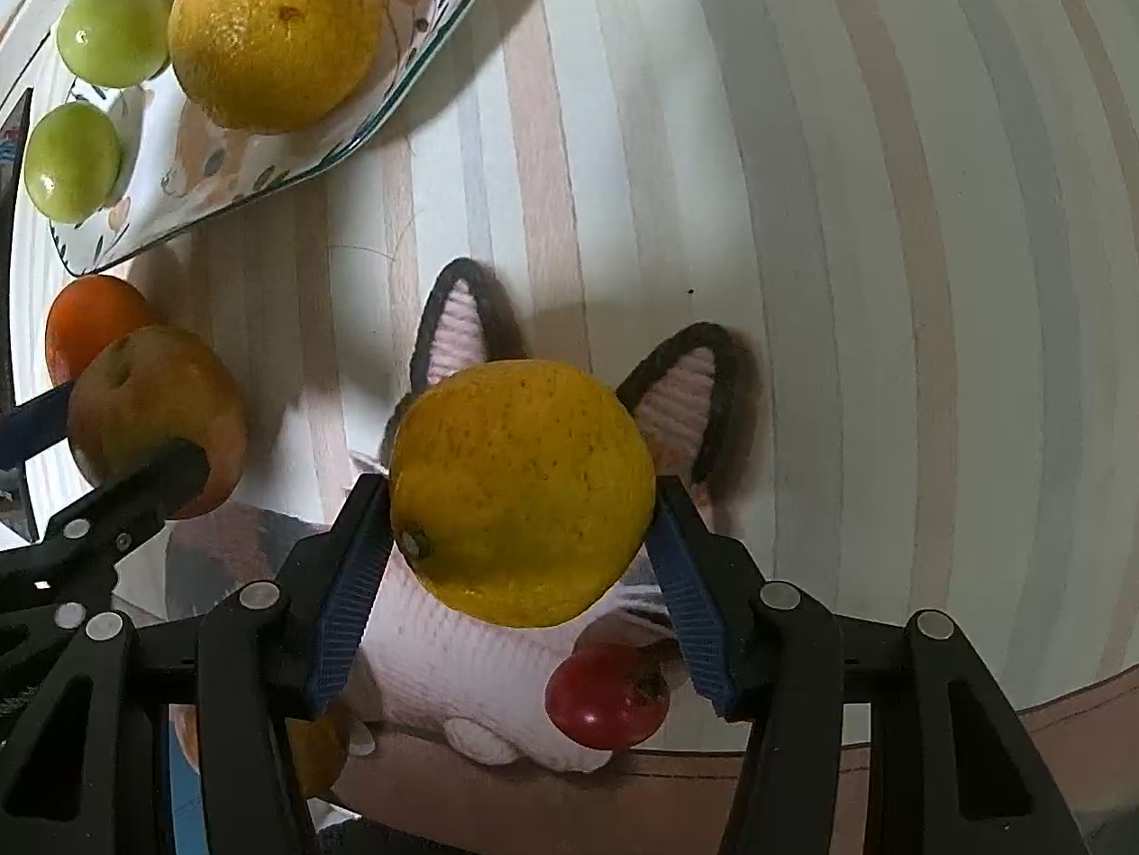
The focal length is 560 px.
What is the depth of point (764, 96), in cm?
11.9
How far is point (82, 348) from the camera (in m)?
0.17
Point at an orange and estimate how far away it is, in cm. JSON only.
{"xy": [93, 311], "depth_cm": 17.2}
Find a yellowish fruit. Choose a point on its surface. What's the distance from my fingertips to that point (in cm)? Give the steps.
Where the fingertips would meet: at (521, 499), depth ≈ 12.9 cm
Yellowish fruit: at (523, 478), depth ≈ 9.0 cm
Ahead = object depth − fingertip depth = 9.0 − 12.9 = -3.9 cm
Right of the fingertips ≈ 0.0 cm
Down from the fingertips ≈ -1.5 cm
Distance = √(ahead² + right² + down²) = √((-3.9)² + 0.0² + (-1.5)²) = 4.2 cm
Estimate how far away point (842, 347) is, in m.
0.12
